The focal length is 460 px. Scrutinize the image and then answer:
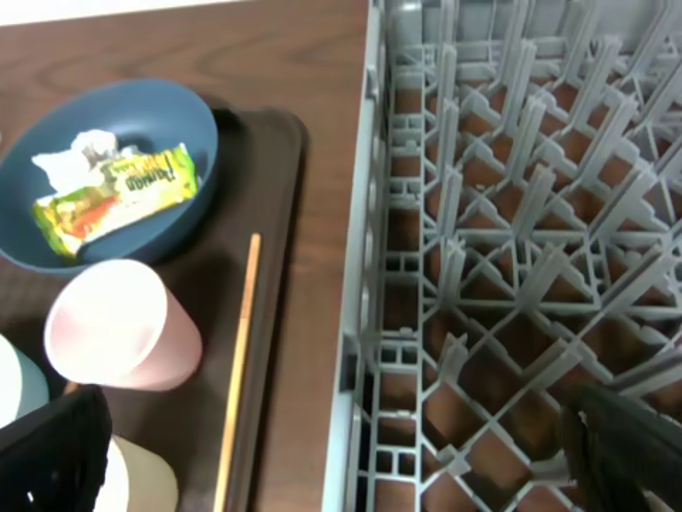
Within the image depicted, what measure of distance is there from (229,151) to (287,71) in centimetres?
11.2

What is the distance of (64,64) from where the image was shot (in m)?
0.523

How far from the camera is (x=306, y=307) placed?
350 mm

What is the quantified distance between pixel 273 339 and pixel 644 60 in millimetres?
374

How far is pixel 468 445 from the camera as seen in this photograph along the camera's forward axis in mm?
276

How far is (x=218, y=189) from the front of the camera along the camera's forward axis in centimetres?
40.8

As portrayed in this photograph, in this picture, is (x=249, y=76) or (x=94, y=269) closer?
(x=94, y=269)

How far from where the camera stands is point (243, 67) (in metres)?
0.480

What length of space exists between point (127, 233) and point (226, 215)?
8.7 centimetres

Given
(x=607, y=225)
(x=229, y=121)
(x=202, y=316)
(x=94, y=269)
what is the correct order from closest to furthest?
(x=94, y=269), (x=607, y=225), (x=202, y=316), (x=229, y=121)

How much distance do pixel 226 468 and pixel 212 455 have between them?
16mm

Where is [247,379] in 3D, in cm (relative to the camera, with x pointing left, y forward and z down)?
(6.6, 32.7, 8.7)

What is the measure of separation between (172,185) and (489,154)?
26.1 cm

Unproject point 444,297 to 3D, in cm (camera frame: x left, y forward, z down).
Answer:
(-6.7, 30.5, 2.7)

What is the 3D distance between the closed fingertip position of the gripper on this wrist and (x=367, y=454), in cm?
20.7

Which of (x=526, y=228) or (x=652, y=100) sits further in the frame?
(x=652, y=100)

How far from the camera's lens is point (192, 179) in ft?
1.270

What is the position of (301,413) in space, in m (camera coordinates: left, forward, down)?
(0.027, 0.315, 0.107)

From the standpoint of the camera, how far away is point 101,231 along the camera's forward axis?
15.03 inches

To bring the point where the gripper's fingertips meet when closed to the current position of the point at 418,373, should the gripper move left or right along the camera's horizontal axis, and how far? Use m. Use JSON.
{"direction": "right", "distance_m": 0.053}

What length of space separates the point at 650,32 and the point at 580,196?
14.7cm

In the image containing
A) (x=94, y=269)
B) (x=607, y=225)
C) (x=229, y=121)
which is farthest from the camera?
(x=229, y=121)

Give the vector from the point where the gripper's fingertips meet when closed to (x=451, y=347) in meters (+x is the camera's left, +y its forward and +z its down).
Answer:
(-0.057, 0.135, 0.011)

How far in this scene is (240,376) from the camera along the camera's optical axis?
12.82 inches

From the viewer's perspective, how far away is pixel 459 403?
300 mm

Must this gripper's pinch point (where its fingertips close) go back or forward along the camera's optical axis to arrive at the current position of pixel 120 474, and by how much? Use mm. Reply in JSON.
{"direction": "forward", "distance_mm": 135}

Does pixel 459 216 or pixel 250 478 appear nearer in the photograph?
pixel 250 478
